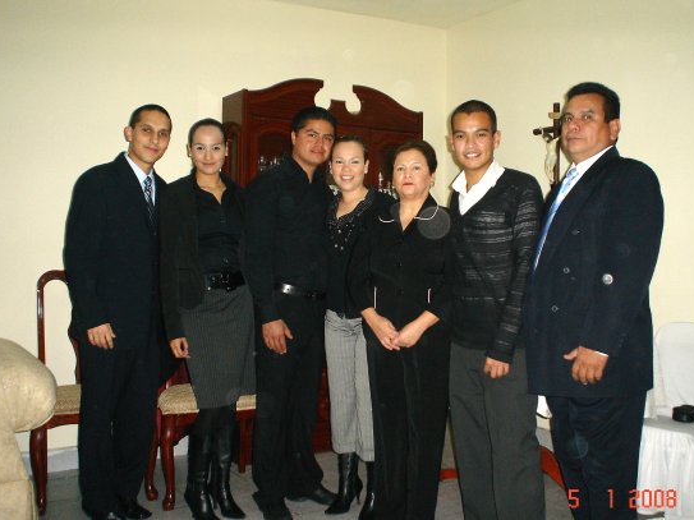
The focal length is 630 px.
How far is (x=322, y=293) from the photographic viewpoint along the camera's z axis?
2.59 meters

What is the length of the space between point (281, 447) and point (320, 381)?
1.07 feet

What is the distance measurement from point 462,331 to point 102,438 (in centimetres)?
151

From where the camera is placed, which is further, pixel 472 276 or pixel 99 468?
pixel 99 468

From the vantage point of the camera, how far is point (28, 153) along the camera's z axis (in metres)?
3.40

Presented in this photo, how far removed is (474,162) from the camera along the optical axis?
2.19m

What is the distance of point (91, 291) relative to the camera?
2.51 m

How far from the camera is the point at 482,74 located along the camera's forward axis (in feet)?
13.9

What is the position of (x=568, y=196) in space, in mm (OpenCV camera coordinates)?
(723, -209, 2053)

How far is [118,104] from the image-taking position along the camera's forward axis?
141 inches

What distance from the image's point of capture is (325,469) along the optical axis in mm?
3340

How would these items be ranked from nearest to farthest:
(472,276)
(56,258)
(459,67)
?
1. (472,276)
2. (56,258)
3. (459,67)

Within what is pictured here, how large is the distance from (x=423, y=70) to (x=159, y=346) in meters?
2.83

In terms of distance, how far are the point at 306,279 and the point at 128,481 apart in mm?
1164

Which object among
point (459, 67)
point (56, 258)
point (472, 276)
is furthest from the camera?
point (459, 67)

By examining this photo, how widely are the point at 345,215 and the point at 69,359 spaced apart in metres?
2.00

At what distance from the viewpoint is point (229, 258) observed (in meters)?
2.55

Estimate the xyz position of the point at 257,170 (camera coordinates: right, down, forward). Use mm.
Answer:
(-500, -501, 3566)

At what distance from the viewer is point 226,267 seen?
2545mm

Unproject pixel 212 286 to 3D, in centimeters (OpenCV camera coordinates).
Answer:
(-53, 11, 251)

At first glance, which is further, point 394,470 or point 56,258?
point 56,258

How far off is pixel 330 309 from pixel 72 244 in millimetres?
1048

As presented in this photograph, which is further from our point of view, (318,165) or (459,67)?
(459,67)
